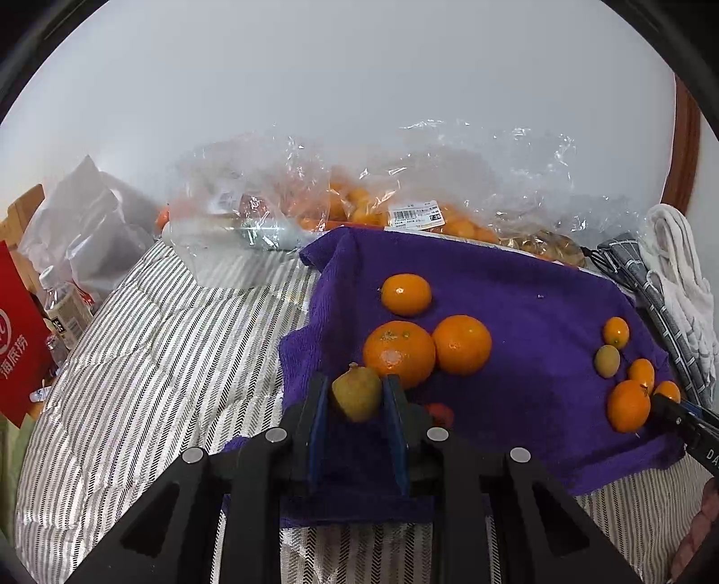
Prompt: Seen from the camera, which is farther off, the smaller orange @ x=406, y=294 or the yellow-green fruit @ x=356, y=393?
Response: The smaller orange

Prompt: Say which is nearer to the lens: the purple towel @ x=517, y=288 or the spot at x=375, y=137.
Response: The purple towel @ x=517, y=288

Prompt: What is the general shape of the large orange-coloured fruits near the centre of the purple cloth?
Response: Roughly spherical.

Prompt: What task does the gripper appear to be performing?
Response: Picking up or placing fruit.

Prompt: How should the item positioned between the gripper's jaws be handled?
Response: Gently, to avoid bruising it.

